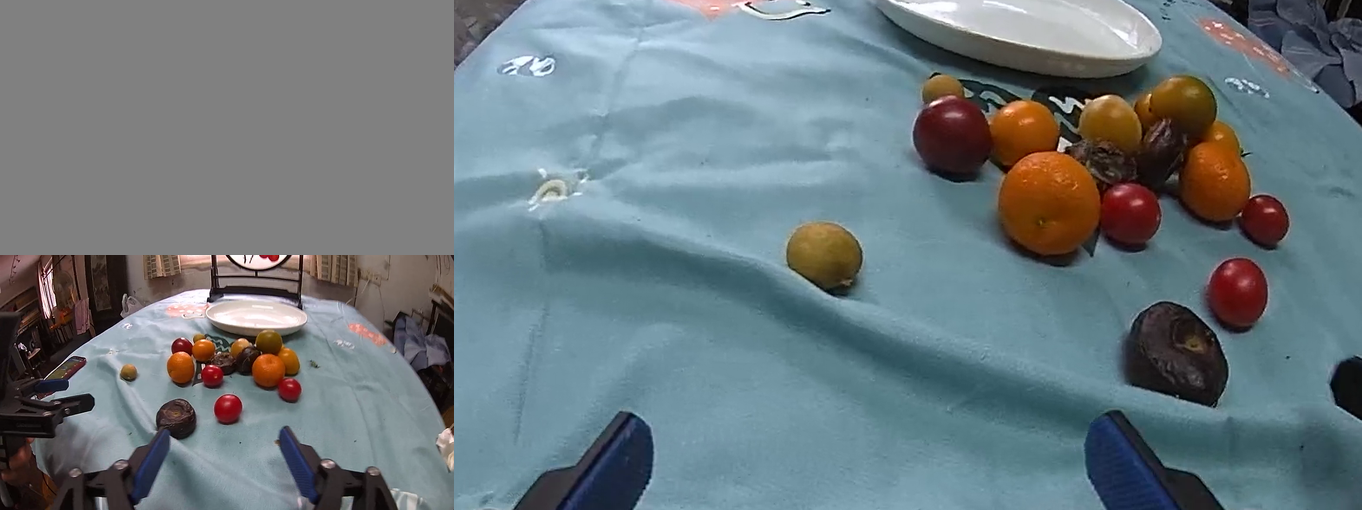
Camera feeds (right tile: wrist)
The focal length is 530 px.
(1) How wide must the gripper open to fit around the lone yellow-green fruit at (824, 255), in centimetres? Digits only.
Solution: 2.9
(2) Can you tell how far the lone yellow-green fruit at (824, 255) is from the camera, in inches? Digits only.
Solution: 7.7
